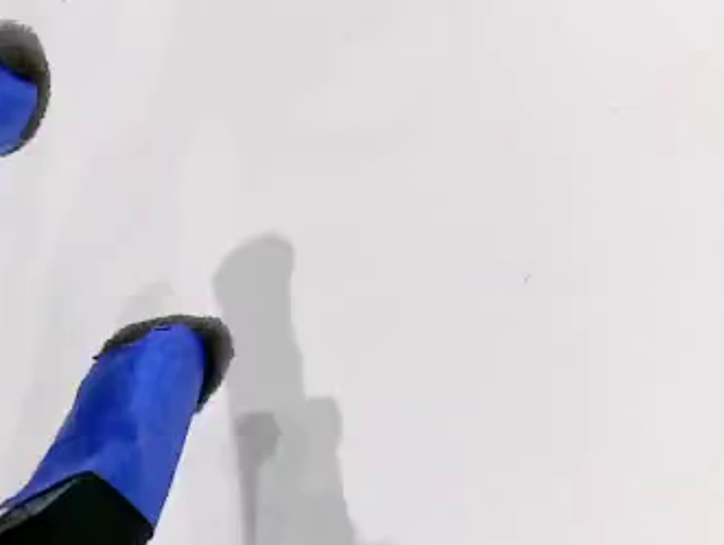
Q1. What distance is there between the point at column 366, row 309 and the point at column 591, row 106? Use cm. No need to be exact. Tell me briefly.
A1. Just about 4 cm.

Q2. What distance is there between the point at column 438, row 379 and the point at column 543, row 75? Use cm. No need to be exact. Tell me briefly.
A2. Just about 4 cm.

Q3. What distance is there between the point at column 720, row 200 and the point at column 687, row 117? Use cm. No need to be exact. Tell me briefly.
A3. Just about 1 cm.

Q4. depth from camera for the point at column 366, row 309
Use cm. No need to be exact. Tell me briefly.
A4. Close to 15 cm.

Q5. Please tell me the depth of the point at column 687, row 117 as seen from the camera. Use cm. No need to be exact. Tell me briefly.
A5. Looks like 12 cm.

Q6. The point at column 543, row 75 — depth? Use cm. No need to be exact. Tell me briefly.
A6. Roughly 13 cm from the viewpoint.

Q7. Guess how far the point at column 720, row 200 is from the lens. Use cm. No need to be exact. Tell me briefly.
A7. About 12 cm from the camera.

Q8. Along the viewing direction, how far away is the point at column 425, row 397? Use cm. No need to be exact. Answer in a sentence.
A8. I'd say 14 cm.

